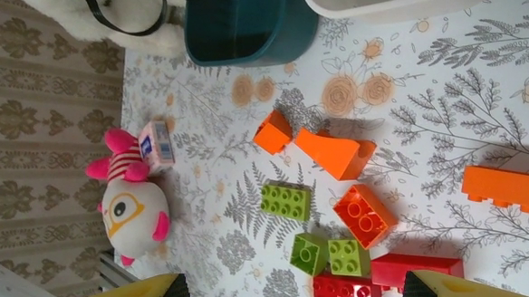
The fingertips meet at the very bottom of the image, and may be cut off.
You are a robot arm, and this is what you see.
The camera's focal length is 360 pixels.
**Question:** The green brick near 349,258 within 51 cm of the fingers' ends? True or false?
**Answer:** True

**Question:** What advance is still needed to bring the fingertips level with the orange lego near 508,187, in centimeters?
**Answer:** Approx. 12.3 cm

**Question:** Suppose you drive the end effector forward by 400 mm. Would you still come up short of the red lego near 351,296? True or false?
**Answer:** False

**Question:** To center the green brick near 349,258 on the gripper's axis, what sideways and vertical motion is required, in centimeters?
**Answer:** 5.1 cm to the right, 14.7 cm down

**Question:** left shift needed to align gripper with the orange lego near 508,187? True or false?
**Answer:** False

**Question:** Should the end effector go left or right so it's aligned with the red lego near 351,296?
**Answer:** Right

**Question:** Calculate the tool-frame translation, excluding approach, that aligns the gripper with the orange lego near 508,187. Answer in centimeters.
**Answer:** 13.8 cm to the right, 4.3 cm down

